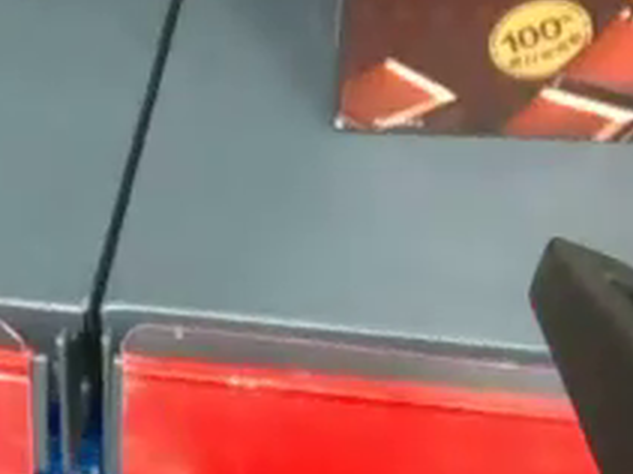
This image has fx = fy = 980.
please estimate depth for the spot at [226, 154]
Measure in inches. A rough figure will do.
9in, roughly.
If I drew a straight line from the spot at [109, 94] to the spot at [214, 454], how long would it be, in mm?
approx 101mm
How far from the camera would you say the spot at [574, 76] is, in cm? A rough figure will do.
23cm.
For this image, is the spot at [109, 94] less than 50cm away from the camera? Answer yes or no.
yes
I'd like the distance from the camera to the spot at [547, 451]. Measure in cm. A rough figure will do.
The spot at [547, 451] sits about 20cm away.
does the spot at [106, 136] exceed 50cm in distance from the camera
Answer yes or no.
no
